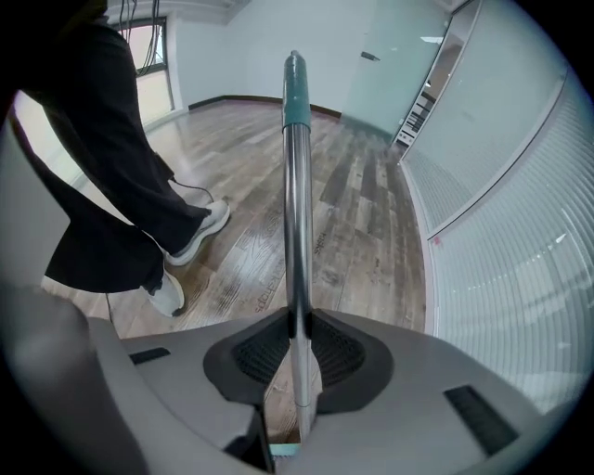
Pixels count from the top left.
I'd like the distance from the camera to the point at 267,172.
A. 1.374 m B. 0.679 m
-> B
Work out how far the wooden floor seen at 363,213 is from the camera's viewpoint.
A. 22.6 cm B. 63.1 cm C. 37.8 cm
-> B
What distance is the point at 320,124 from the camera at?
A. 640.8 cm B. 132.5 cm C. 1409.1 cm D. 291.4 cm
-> B
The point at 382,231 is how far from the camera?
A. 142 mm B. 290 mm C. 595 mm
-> C
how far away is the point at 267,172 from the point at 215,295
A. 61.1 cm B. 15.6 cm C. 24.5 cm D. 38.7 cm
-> A
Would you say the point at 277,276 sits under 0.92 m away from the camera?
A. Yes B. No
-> A
